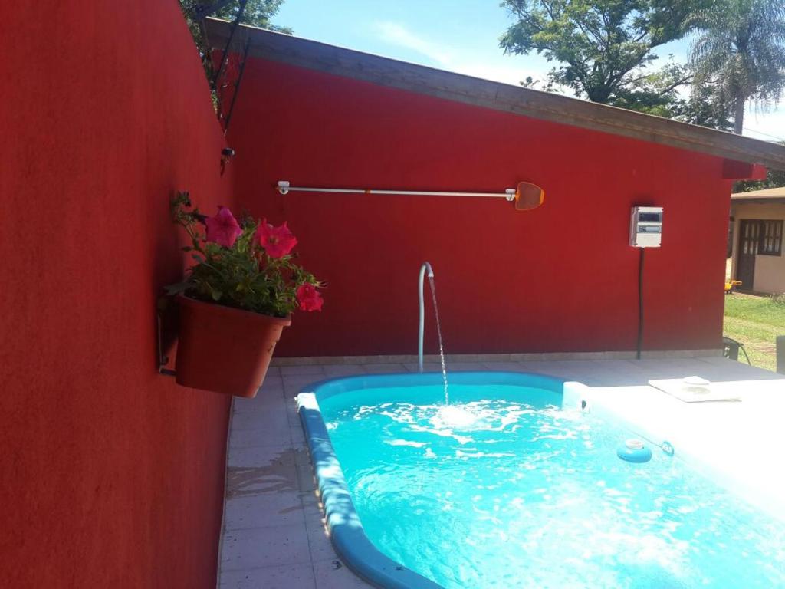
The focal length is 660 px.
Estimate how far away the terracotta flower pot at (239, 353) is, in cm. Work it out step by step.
Edges: (177, 299), (290, 323)
Real span ≈ 27.2 cm
Apparent span = √((290 - 177)² + (323 - 299)²) = 116 px
Distance from the camera = focal length · real span / apparent span = 660 · 27.2 / 116 = 154.8 cm
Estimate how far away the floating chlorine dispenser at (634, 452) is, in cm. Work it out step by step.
Edges: (616, 452), (652, 452)
Real span ≈ 24.6 cm
Apparent span = 652 - 616 = 36 px
Distance from the camera = focal length · real span / apparent span = 660 · 24.6 / 36 = 451.0 cm
